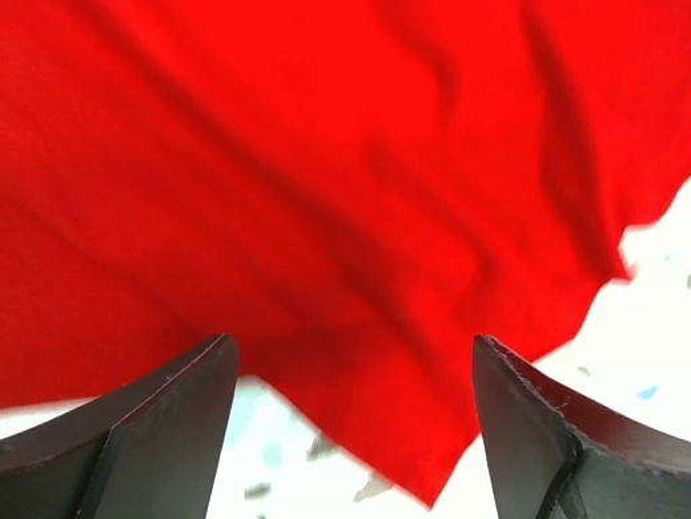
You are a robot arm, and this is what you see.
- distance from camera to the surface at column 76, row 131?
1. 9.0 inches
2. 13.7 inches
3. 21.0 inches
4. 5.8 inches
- 4.
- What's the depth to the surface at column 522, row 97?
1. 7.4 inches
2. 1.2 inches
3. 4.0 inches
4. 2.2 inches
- 1.
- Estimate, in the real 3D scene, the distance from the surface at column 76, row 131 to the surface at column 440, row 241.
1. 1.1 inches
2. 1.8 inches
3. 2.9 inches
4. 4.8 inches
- 4.
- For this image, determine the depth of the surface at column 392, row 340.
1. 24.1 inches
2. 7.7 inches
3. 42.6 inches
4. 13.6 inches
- 2.
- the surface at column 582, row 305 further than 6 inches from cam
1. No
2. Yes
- 2.
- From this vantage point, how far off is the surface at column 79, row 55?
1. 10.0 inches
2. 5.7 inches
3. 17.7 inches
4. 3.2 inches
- 2.
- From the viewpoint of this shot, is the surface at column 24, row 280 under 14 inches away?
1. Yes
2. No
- 1.
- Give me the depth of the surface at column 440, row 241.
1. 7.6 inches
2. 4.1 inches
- 1.
